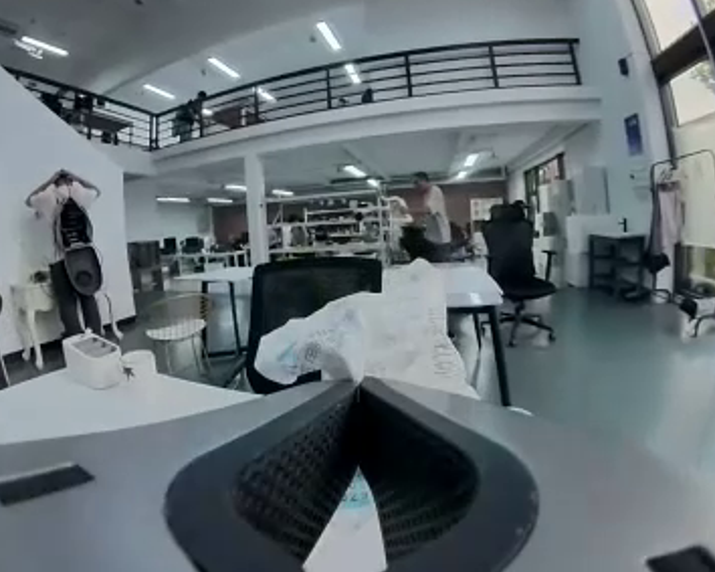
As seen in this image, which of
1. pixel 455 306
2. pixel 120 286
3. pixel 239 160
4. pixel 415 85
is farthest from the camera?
pixel 239 160

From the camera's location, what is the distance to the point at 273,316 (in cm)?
107.1

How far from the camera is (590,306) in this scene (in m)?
2.931

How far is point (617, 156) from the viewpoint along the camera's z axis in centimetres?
282.8

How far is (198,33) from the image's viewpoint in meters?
4.166

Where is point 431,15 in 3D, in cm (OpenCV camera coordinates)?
(116.1, -410.7, 347.8)

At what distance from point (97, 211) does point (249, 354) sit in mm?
3480

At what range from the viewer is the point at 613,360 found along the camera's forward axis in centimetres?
182.7

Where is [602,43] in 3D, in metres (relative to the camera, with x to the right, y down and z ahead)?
(3.068, -2.821, 2.362)

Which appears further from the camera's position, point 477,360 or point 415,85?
point 415,85

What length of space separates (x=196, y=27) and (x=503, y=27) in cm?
547.9

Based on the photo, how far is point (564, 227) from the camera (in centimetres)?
411.0

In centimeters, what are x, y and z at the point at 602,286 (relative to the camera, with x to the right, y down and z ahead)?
(316.7, 11.2, 334.8)

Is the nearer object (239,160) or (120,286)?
(120,286)

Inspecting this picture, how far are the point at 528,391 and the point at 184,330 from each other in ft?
7.308

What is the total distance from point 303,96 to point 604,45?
4.392m

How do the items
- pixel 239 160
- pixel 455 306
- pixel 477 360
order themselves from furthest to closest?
pixel 239 160, pixel 477 360, pixel 455 306

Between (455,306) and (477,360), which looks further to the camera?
(477,360)

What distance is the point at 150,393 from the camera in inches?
24.47

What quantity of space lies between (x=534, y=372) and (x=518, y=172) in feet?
14.880

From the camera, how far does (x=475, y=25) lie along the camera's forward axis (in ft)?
10.863

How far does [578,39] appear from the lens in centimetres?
280.9

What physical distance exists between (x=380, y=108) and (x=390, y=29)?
1621 millimetres
